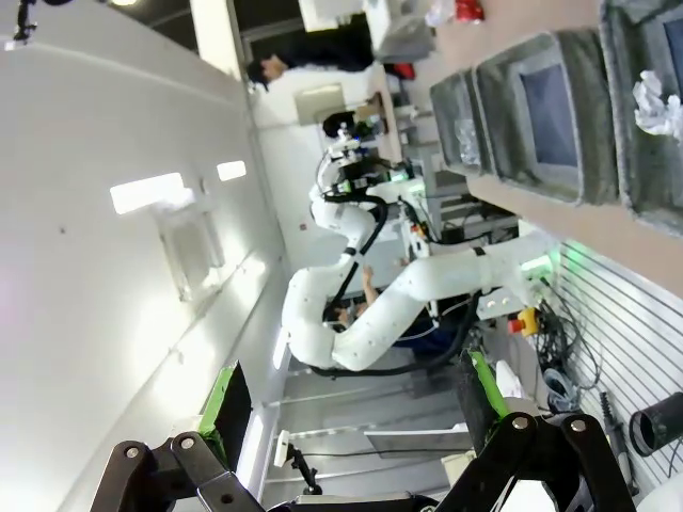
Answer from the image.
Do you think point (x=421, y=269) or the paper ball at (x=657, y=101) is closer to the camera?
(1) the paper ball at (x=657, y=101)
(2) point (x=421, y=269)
(1)
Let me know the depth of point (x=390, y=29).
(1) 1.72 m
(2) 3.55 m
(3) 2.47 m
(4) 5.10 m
(1)
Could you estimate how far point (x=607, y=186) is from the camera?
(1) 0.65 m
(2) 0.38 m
(2)
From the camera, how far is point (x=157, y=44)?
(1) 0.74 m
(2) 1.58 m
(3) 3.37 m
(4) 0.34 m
(3)
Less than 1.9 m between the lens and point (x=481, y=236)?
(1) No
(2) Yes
(1)
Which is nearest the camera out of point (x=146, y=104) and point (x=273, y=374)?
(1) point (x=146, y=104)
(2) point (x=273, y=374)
(1)
